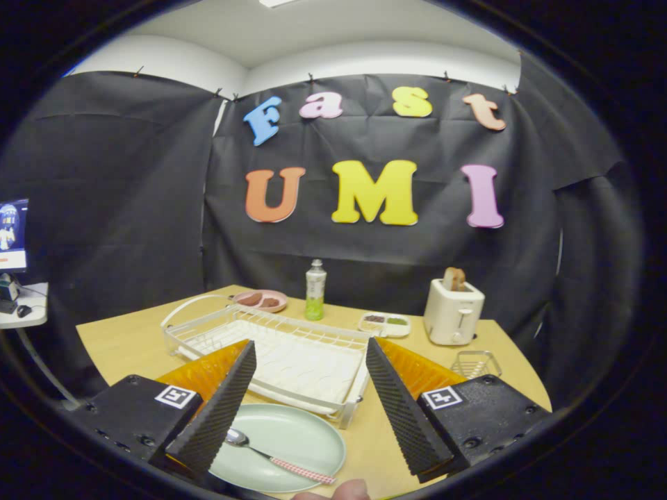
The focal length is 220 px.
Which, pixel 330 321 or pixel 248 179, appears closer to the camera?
pixel 330 321

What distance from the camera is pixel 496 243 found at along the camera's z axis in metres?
0.76

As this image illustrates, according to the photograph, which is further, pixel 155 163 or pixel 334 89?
pixel 334 89

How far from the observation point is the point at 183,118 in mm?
773

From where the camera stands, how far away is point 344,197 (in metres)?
0.92

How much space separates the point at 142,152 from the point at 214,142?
46.5 cm

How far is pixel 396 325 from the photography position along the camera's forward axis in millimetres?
636

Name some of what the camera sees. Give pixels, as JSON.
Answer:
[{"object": "red-checked-handled metal spoon", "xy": [306, 472]}, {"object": "round pale green plate", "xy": [294, 434]}, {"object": "white wire dish rack", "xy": [274, 351]}]

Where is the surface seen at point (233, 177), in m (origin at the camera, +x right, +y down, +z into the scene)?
(-0.518, -0.444, 1.034)

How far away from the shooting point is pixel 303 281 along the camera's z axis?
965 mm

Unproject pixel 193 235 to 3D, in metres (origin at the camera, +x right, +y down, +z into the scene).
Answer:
(-0.720, -0.094, 0.995)

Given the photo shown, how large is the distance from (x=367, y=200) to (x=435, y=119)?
1.952 ft

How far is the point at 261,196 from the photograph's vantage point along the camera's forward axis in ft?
3.31

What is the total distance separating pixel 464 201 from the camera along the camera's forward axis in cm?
78.6

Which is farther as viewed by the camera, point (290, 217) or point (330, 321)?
point (290, 217)

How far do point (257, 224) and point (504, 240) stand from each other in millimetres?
1128

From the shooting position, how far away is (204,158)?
3.219 feet

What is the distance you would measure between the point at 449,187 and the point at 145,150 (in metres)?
1.37
